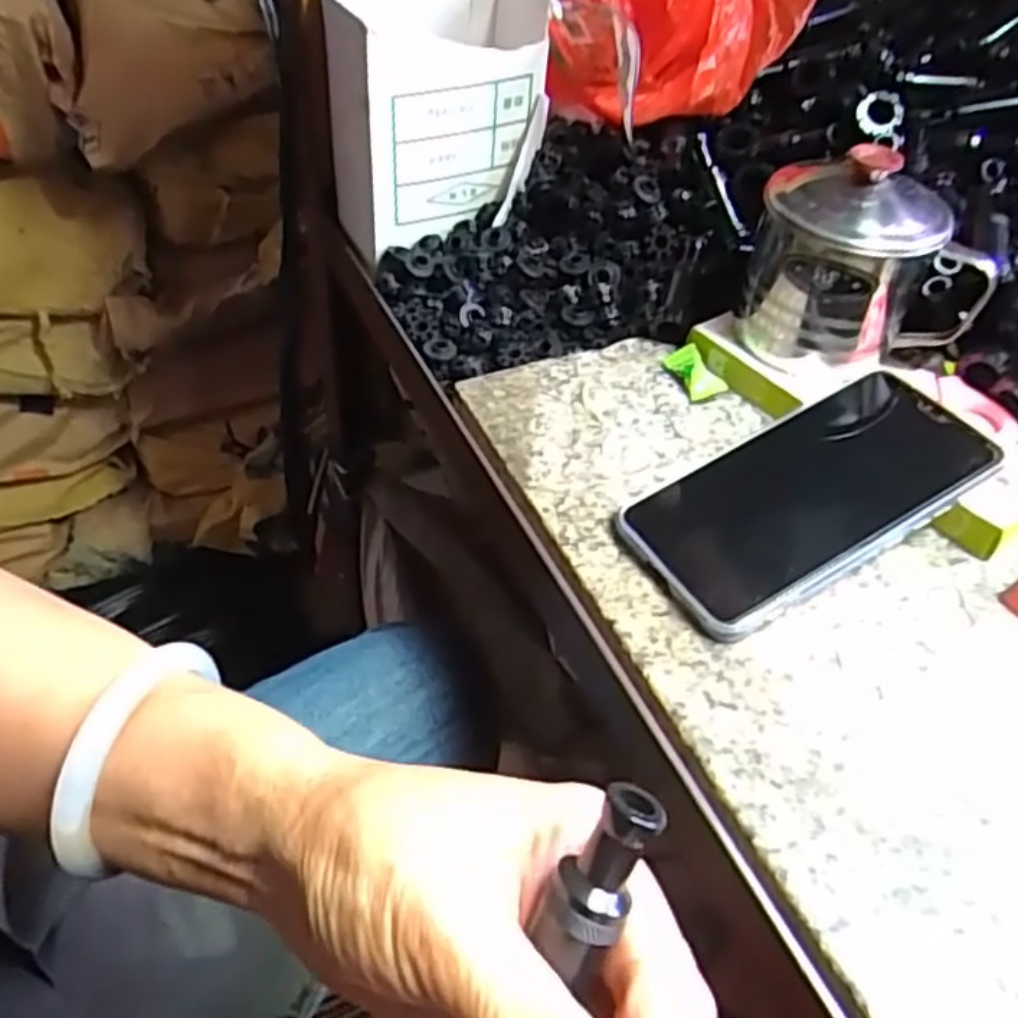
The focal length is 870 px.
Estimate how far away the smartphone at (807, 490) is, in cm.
37.1
